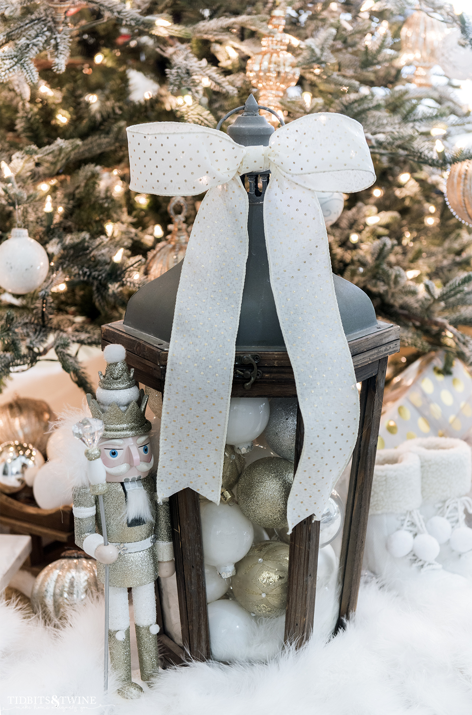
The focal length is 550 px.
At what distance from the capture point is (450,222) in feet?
5.22

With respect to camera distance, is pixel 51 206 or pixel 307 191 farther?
pixel 51 206

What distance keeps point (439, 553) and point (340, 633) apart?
304mm

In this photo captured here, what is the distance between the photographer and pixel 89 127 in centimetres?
123

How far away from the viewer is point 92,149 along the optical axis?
1211 mm

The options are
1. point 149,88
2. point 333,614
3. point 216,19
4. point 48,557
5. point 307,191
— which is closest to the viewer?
point 307,191

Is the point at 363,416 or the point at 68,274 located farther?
the point at 68,274

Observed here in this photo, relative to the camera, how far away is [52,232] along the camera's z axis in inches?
44.4

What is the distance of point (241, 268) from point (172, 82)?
0.55 m

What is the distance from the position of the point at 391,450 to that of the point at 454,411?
0.32 m

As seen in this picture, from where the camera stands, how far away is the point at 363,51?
1263 mm

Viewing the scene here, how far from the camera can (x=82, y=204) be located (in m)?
1.27

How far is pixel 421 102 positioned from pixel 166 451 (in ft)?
3.20

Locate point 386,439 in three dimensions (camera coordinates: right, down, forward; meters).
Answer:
(0.35, 0.19, 1.31)

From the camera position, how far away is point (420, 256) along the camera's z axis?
4.92ft

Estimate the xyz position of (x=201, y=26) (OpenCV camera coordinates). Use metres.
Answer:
(-0.07, -0.64, 1.07)

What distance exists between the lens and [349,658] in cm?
81

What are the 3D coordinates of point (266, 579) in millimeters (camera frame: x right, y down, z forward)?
(42, 308, 767)

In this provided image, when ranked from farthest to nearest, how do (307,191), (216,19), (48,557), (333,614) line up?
(48,557) → (216,19) → (333,614) → (307,191)

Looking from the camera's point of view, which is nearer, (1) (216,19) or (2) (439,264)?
(1) (216,19)

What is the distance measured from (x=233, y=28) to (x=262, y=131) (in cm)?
65

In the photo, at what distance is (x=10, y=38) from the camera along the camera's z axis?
97 centimetres

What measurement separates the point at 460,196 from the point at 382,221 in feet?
1.02
